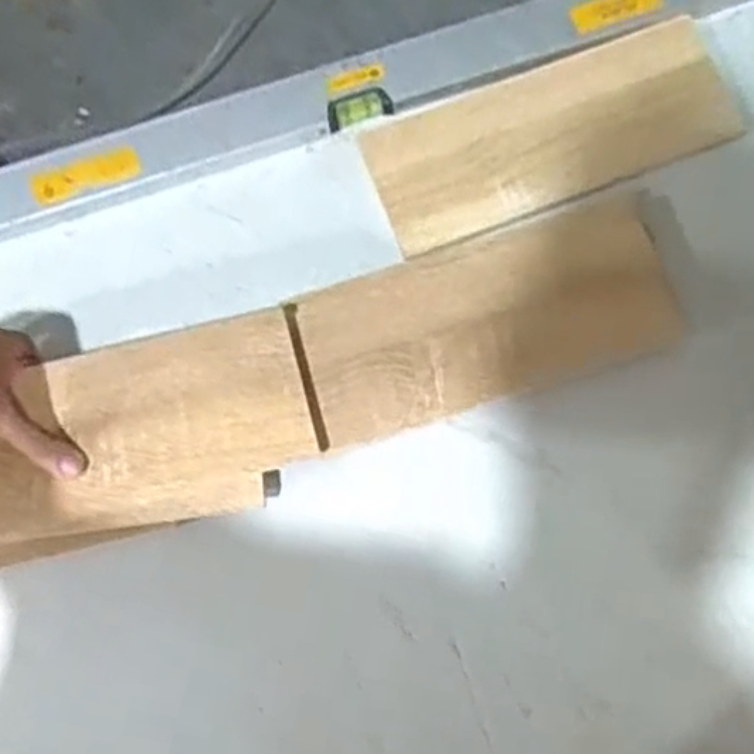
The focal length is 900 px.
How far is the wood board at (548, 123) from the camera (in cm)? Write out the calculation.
Edges: (378, 198), (720, 71)
Physical span ≈ 29.1 cm
Apparent span = √((720 − 378)² + (198 − 71)²) = 365 px
Distance from the camera = focal length × physical span ÷ apparent span = 900 × 29.1 ÷ 365 = 71.8 cm
